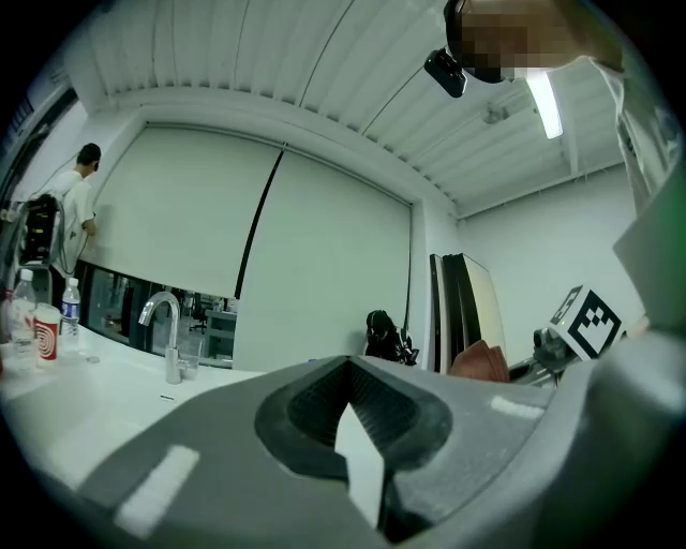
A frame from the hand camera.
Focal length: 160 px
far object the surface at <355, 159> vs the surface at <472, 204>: surface at <472, 204>
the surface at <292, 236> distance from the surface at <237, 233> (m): 0.43
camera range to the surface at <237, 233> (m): 1.07
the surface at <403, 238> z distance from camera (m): 1.93
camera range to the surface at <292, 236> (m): 1.27
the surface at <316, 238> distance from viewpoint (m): 1.37
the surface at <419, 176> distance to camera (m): 1.86
